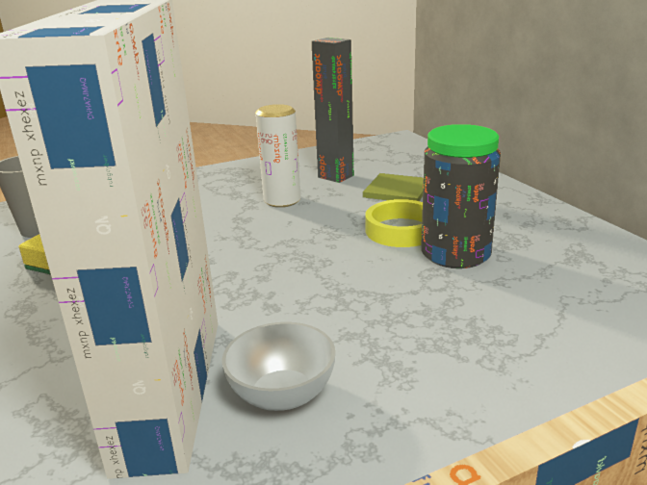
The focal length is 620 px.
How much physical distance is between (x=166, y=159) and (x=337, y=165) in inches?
20.56

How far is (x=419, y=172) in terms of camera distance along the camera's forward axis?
0.97 meters

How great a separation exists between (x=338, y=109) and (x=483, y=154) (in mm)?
316

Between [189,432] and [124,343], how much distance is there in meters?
0.10

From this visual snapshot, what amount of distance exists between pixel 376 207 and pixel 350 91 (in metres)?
0.21

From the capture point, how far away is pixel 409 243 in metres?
0.74

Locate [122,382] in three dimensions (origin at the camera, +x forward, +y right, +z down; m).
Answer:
(0.409, -0.130, 0.091)

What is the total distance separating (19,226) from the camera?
812mm

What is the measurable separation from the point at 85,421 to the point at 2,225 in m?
0.46

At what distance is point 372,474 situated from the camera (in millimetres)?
438

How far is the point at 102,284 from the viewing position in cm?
37.6

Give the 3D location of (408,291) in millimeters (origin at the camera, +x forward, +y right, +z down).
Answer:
(657, 91, 52)

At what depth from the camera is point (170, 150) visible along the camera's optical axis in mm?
449

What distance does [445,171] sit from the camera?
2.115 ft

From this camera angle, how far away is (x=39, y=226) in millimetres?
358

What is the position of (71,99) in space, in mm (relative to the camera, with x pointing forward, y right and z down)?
(327, -130, -74)

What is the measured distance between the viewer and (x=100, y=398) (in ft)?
1.36
